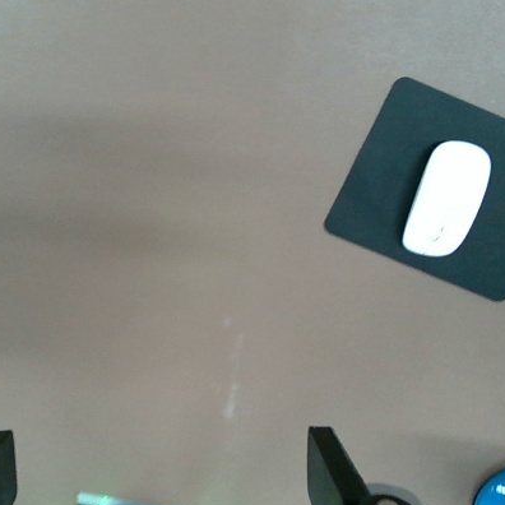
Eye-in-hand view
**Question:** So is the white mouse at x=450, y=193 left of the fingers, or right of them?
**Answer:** right

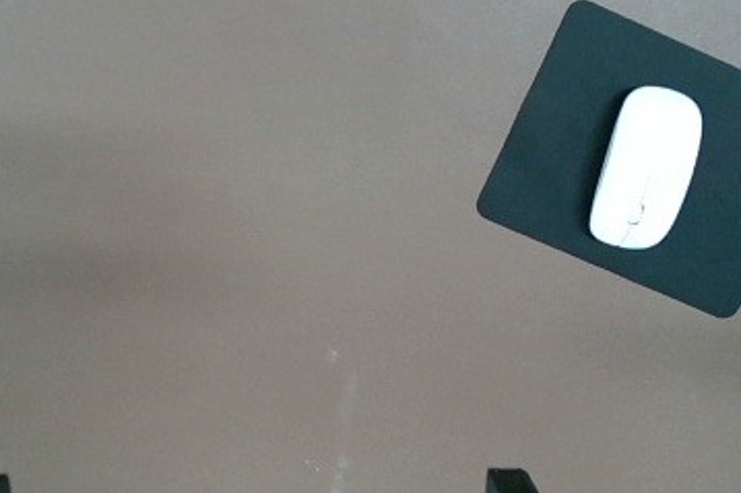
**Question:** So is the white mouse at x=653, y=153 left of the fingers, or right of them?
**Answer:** right

